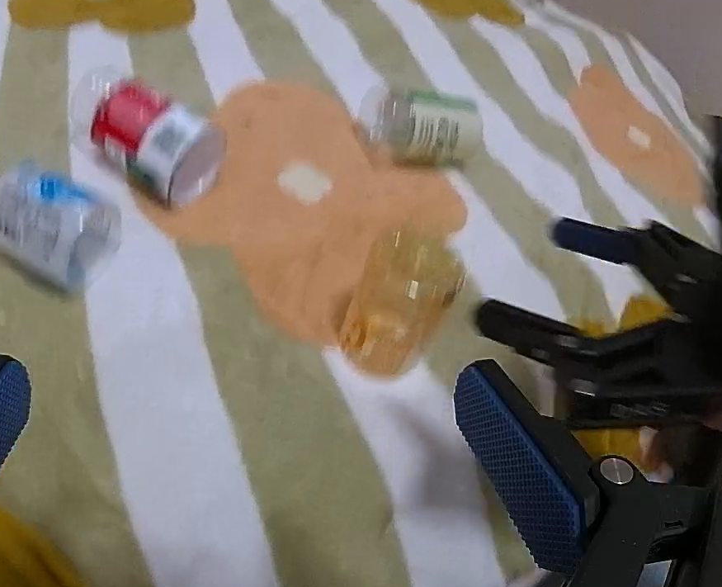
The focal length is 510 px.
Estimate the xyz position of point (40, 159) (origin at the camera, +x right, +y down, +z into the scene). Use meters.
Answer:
(-0.250, -0.103, 0.335)

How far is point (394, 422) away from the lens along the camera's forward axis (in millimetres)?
320

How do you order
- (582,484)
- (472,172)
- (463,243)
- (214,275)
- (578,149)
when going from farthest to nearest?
(578,149), (472,172), (463,243), (214,275), (582,484)

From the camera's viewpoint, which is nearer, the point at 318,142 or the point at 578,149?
the point at 318,142

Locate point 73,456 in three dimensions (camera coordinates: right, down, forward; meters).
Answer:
(-0.146, 0.092, 0.231)

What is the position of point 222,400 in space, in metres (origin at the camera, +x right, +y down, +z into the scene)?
(-0.078, 0.063, 0.284)

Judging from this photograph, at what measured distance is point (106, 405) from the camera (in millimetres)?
252

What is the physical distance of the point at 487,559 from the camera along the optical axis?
0.949ft

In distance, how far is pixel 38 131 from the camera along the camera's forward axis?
0.35 meters

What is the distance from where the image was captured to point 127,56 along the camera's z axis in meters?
0.46

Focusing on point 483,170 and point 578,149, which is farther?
point 578,149

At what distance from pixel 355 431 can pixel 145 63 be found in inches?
16.51

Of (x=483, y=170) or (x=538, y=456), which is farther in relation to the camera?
(x=483, y=170)

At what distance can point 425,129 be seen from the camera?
0.44m

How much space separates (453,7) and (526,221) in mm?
474

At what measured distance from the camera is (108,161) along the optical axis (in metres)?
0.36

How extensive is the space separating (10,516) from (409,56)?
0.65 m

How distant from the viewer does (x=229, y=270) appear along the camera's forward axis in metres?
0.34

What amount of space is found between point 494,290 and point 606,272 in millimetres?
145

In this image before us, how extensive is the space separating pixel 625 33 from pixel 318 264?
0.97 m

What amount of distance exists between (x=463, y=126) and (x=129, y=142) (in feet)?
0.97

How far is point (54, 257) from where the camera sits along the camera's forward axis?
254mm

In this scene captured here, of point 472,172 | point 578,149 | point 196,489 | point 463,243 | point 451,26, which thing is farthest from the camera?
point 451,26
